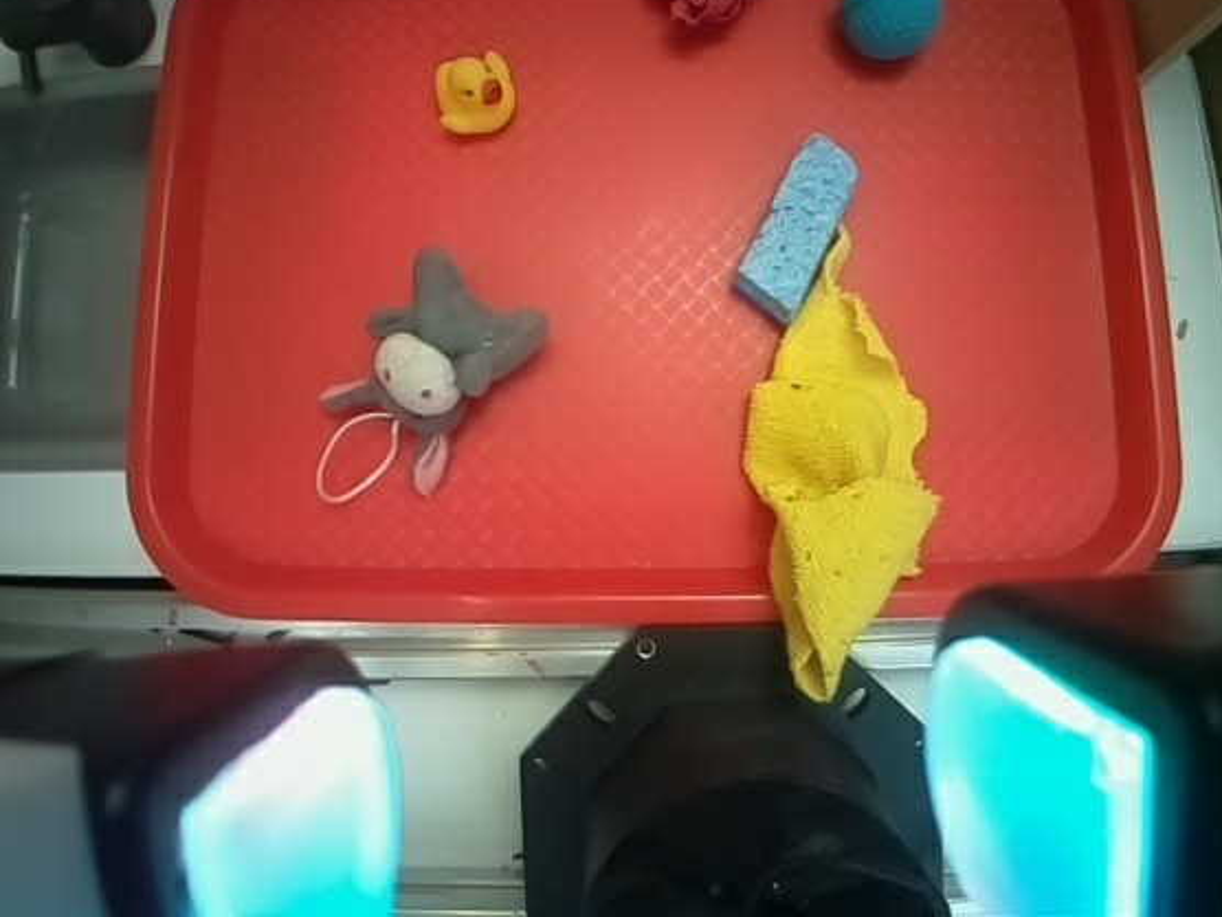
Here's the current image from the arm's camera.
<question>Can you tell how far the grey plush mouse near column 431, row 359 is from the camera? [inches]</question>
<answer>11</answer>
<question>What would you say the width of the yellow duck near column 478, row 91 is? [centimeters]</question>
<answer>3</answer>
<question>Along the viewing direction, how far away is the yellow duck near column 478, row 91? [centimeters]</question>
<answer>30</answer>
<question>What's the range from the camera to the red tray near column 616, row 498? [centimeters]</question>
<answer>30</answer>
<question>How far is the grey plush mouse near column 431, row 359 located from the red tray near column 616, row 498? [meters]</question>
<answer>0.09</answer>
